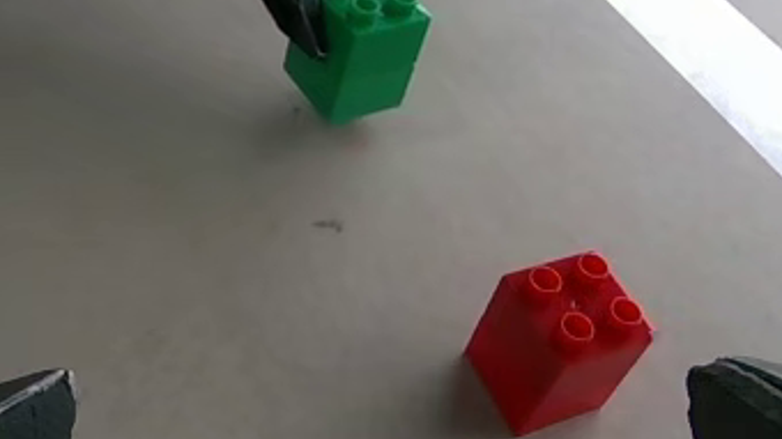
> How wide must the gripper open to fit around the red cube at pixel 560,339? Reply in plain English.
I'd put it at 45 millimeters.
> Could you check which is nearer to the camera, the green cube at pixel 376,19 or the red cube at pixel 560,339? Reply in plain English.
The red cube is the nearer one.
